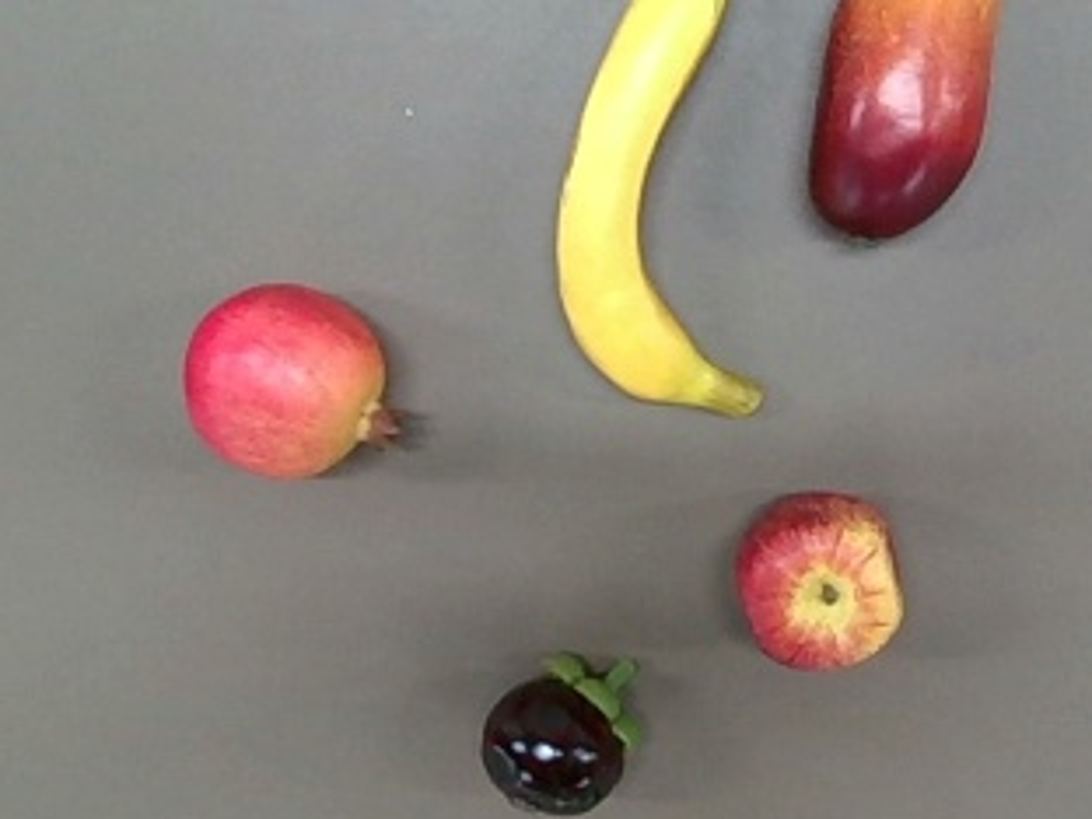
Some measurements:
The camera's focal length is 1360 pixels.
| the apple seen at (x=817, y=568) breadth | 2.4 in |
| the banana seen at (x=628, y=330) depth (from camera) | 21.3 in |
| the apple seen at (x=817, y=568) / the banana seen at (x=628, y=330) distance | 4.7 in |
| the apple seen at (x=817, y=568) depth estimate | 20.9 in |
